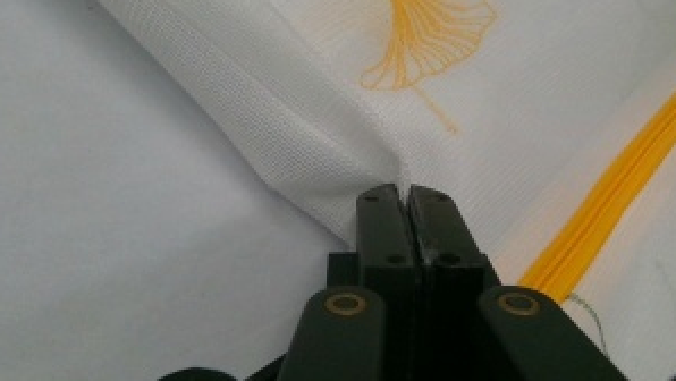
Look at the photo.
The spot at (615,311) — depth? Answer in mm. 148
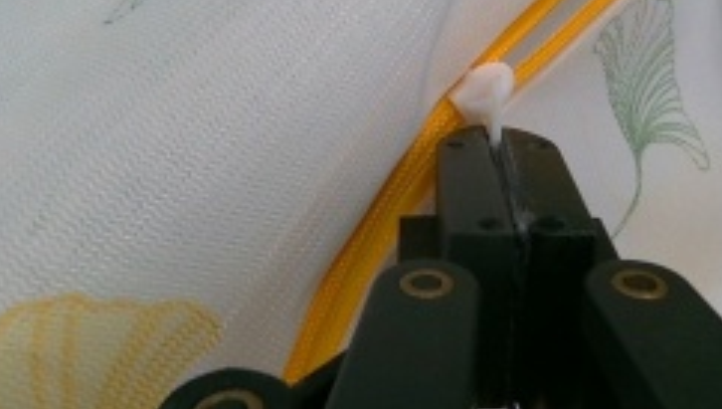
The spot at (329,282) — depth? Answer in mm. 111
